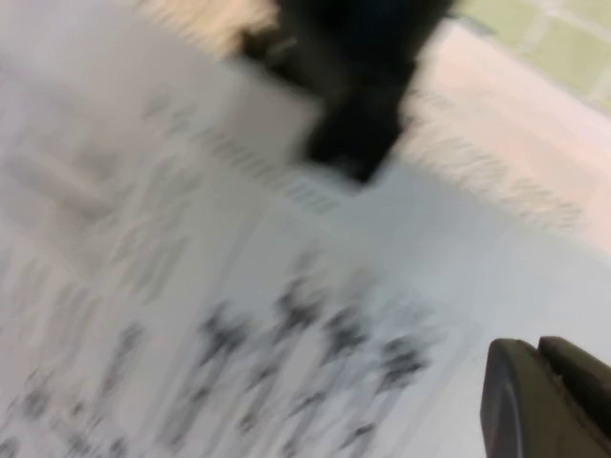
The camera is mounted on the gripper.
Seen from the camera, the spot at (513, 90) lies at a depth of 29.8 centimeters.
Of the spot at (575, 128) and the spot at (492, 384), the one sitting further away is the spot at (575, 128).
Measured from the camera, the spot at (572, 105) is 29.4 centimeters away.
